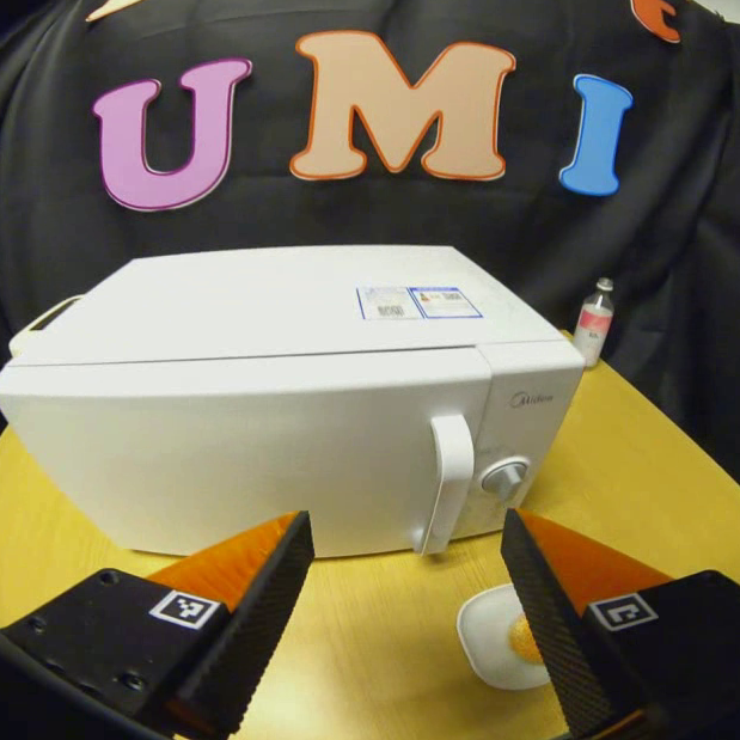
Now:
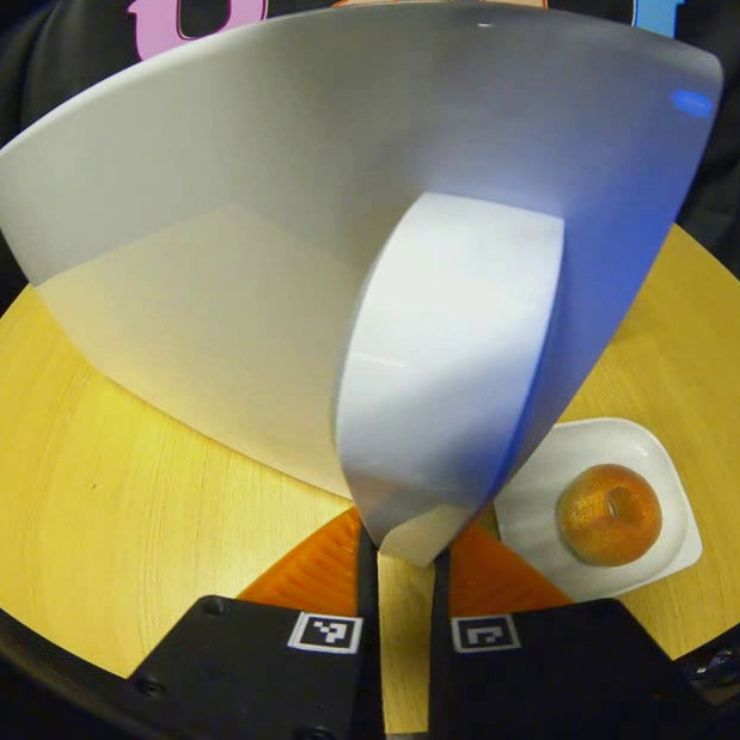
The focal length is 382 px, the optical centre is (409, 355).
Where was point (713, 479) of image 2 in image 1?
hidden
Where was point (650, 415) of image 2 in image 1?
hidden
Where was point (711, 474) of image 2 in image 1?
hidden
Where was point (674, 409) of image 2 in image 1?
hidden
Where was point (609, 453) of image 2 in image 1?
hidden
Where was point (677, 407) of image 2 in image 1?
hidden
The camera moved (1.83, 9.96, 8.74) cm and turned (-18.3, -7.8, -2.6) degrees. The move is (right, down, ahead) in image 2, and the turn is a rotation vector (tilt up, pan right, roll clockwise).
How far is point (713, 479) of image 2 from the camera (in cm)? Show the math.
In image 1: hidden, so can't triangulate
Estimated depth: about 22.8 cm
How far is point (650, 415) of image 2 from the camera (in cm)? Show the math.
In image 1: hidden, so can't triangulate
Estimated depth: about 27.0 cm
